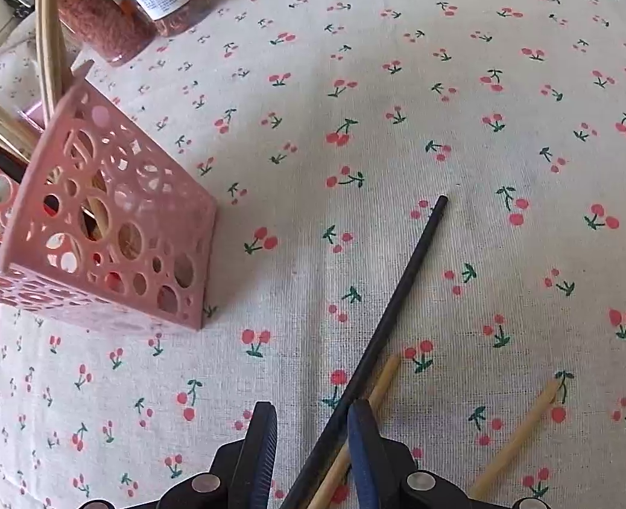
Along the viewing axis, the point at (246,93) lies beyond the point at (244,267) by 4.6 centimeters.
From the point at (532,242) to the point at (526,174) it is 3.2 centimeters.
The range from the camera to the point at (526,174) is 13.9 centimeters.
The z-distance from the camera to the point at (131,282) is 12.0 centimeters.
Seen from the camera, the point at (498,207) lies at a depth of 13.8 centimeters.
